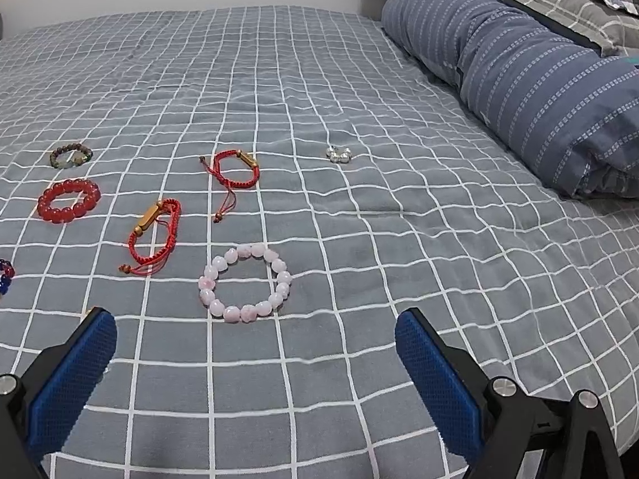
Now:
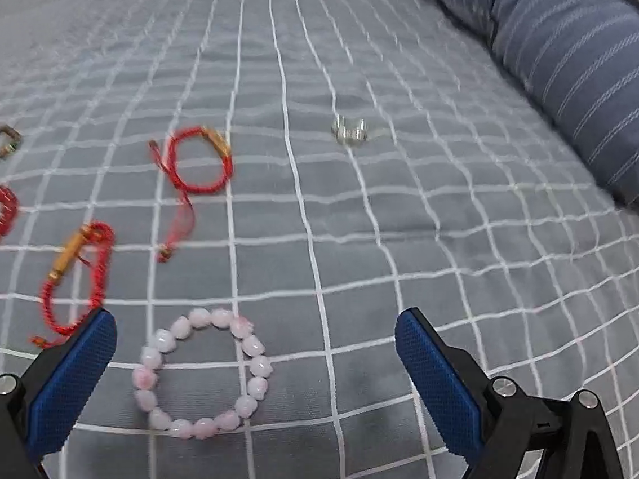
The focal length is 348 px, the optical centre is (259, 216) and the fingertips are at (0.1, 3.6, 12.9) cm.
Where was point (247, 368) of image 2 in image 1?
[274, 282]
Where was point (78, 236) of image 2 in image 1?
[155, 207]
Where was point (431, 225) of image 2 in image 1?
[397, 208]
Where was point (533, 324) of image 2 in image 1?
[481, 267]
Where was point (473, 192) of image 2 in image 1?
[428, 188]
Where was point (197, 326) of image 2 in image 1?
[241, 257]
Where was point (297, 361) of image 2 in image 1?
[308, 276]
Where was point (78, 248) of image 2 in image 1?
[155, 214]
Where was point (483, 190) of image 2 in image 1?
[437, 187]
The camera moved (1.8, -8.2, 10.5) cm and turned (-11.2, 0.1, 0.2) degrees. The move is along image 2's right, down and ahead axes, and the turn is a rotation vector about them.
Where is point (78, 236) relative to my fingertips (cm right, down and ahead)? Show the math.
Match in image 1: (155, 207)
Lens distortion: large, but it has little effect on this depth
Corrected for the turn = (155, 207) rotated by (11.2, -0.1, -0.2) degrees = (152, 138)
Parallax in y = 138 − 236 = -98 px
Pixels from centre = 138 − 216 = -78 px
Depth = (focal length × move down − pixels from centre × move ahead) / parallax = (348 × (-8.2) − (-78) × 10.5) / (-98) = (-2853.6 − (-819)) / (-98) = -2034.6 / (-98) = 20.8 cm
Right of the camera ≈ -12.0 cm
Down from the camera ≈ 1.4 cm
From the fingertips = (right, down, depth) − fingertips = (-12.0, 1.4, 20.8) − (0.1, 3.6, 12.9) = (-12.1, -2.2, 7.9) cm
Would the fingertips close on that exact spot? no
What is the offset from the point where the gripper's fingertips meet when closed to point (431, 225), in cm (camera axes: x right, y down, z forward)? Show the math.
Match in image 1: (397, 208)
Lens distortion: large, but it has little effect on this depth
Corrected for the turn = (397, 208) rotated by (11.2, -0.1, -0.2) degrees = (399, 138)
Parallax in y = 138 − 225 = -87 px
Pixels from centre = 138 − 216 = -78 px
Depth = (focal length × move down − pixels from centre × move ahead) / parallax = (348 × (-8.2) − (-78) × 10.5) / (-87) = (-2853.6 − (-819)) / (-87) = -2034.6 / (-87) = 23.4 cm
Right of the camera ≈ 12.7 cm
Down from the camera ≈ 0.7 cm
From the fingertips = (right, down, depth) − fingertips = (12.7, 0.7, 23.4) − (0.1, 3.6, 12.9) = (12.6, -2.9, 10.5) cm
Would the fingertips close on that exact spot? no
